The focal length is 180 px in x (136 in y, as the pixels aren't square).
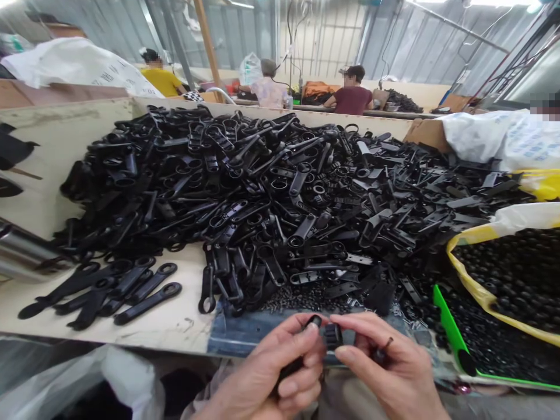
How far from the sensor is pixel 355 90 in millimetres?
1717

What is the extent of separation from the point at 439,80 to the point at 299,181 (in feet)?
11.53

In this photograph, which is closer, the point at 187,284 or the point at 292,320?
the point at 292,320

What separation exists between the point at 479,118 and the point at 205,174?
2.215 ft

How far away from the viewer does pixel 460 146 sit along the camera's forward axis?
1.479 ft

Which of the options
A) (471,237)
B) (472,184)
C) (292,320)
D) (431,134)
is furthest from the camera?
(431,134)

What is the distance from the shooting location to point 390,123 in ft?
1.50

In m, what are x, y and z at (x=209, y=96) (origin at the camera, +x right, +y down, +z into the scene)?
(-0.313, -0.685, 0.866)

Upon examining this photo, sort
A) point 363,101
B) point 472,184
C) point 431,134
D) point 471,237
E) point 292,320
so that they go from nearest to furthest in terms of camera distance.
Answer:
point 292,320 → point 471,237 → point 472,184 → point 431,134 → point 363,101

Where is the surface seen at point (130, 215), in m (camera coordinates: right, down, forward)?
(-0.308, 0.015, 0.415)

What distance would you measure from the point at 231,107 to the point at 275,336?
0.63 metres

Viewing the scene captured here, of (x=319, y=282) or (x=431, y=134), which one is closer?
(x=319, y=282)

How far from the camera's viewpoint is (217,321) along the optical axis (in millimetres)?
307

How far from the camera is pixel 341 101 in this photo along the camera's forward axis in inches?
71.55

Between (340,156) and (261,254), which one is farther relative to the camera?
(340,156)

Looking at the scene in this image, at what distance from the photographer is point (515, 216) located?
270 mm

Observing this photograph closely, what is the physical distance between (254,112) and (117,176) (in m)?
0.37

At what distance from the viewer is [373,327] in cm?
19.0

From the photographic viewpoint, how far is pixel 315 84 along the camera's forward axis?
7.665ft

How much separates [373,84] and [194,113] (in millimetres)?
2965

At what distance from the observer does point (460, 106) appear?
1998mm

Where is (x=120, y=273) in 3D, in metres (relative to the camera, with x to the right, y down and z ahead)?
(-0.291, 0.154, 0.372)

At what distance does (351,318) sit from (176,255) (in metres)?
0.37
